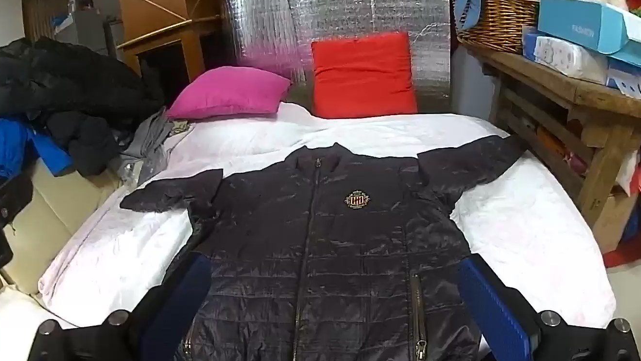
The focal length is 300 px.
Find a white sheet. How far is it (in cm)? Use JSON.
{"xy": [520, 221], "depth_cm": 48.9}
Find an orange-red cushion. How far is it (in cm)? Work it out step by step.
Position in the image: (364, 74)
Edge pixels: (314, 79), (411, 72)
Size in the image = sqrt((411 - 314)**2 + (79 - 72)**2) = 97 px
Real size ~ 39.0 cm
Distance from the camera = focal length * real size / size in the image = 300 * 39.0 / 97 = 120.6 cm
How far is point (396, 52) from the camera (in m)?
1.121
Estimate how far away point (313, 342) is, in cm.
34.8
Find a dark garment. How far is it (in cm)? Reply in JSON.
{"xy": [335, 325], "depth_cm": 36.4}
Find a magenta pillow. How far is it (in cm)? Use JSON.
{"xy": [227, 90], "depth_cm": 90.2}
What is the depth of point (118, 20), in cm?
350.8
